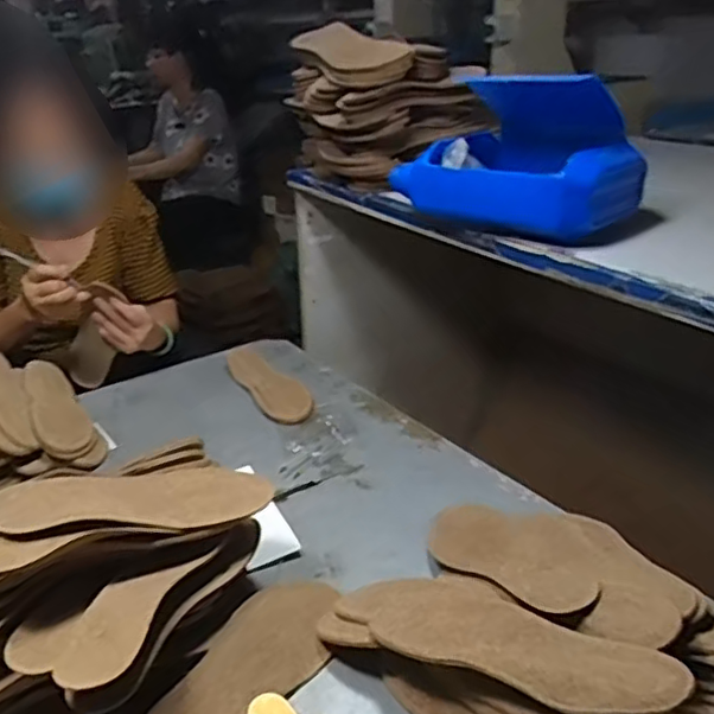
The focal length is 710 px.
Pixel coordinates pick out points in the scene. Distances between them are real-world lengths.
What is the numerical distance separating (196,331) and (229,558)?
5.364ft

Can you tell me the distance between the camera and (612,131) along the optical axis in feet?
2.795

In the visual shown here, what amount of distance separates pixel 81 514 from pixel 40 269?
0.557m

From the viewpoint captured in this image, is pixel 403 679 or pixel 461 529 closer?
pixel 403 679

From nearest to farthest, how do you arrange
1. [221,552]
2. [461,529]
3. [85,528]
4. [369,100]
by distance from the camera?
[85,528]
[221,552]
[461,529]
[369,100]

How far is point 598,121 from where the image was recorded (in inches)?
33.46

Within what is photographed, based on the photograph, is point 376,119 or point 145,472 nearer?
point 145,472

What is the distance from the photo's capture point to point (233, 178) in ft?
9.302

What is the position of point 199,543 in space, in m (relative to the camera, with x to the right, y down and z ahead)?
(-0.154, 0.183, 0.677)

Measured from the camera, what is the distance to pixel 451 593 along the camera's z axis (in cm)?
64.8

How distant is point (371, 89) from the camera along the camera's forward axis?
1.054 metres

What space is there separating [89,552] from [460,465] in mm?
520

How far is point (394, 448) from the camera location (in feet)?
3.309

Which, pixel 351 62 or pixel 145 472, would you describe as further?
pixel 351 62

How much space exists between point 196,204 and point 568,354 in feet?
5.992

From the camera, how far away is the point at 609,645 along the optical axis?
53.8cm

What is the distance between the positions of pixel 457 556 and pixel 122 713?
359 millimetres

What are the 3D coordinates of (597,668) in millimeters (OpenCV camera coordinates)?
(174, 227, 517)

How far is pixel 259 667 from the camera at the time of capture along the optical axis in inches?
24.82

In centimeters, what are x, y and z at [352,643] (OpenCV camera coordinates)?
(-0.4, 25.7, 62.5)

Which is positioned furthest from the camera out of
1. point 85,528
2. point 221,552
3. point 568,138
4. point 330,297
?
point 330,297

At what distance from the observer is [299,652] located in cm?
65.5

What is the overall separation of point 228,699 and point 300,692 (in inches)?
2.92
